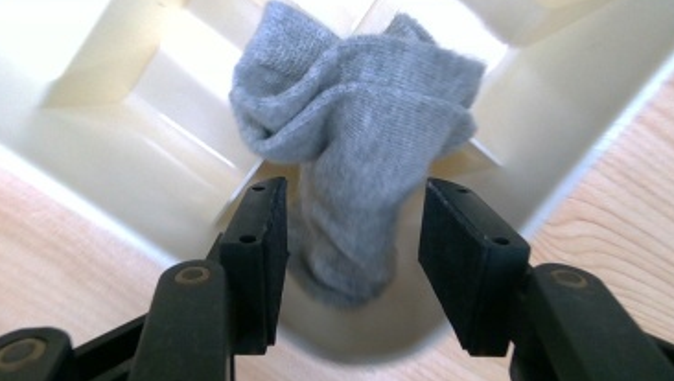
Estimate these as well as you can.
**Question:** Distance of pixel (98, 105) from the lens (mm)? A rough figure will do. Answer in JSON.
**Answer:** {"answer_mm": 136}

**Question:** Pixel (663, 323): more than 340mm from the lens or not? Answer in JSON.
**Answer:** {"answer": false}

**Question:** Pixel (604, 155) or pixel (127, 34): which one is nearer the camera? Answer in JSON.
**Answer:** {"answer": "pixel (127, 34)"}

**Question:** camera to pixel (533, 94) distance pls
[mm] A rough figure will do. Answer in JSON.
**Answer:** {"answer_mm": 130}

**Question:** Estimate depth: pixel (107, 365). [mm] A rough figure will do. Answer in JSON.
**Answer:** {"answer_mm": 61}

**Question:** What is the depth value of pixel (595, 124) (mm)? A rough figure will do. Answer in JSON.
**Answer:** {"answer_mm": 94}

